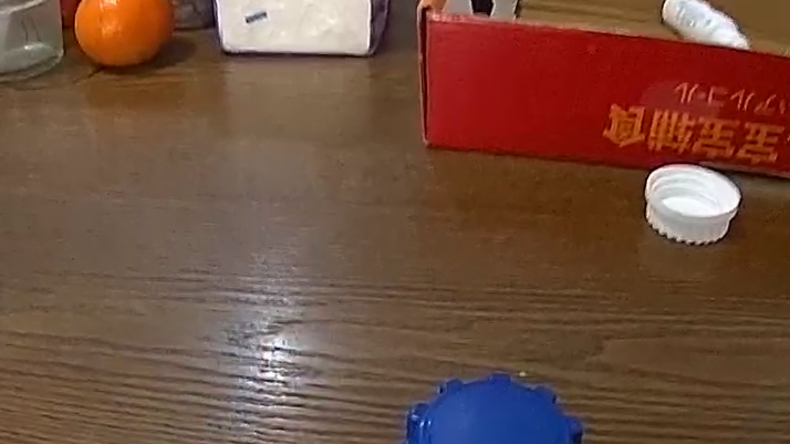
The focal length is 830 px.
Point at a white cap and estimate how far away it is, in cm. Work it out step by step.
Location: (693, 204)
Endpoints: (644, 197), (737, 212)
Apparent size = √((737 − 644)² + (212 − 197)²) = 94 px
Actual size ≈ 4.0 cm
Distance from the camera = focal length × actual size / apparent size = 830 × 4.0 / 94 = 35.3 cm
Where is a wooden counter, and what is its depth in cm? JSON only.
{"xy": [253, 235], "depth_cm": 34.1}
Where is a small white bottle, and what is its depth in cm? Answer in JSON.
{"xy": [704, 19], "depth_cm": 50.2}
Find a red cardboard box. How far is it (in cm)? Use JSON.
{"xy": [729, 119], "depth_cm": 36.5}
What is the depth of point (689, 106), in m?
0.365
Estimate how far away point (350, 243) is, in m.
0.339
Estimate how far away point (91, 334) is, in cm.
28.7
